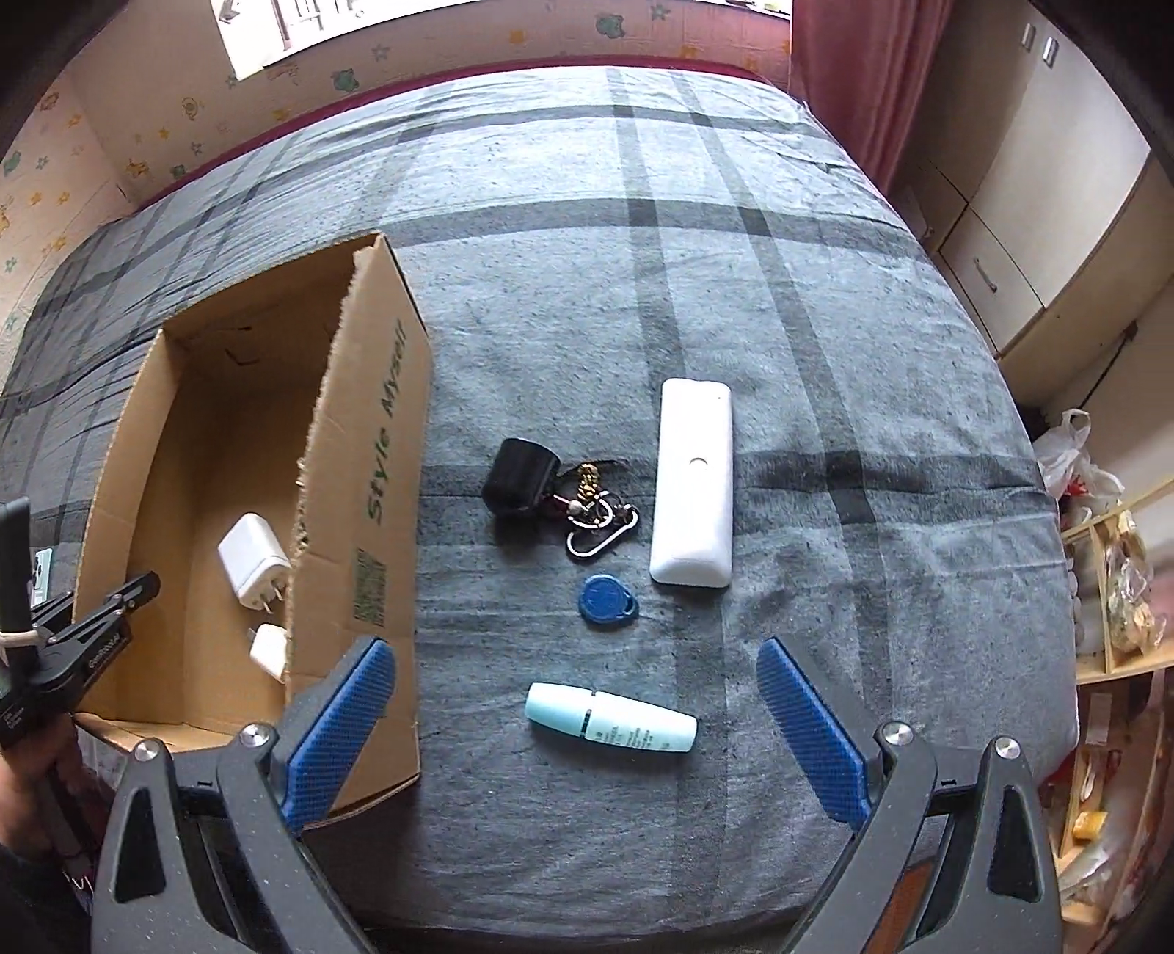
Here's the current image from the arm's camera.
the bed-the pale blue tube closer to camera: pale blue tube
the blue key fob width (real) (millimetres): 33
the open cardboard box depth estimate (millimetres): 200
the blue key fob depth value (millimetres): 246
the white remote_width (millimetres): 47
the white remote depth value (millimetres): 258
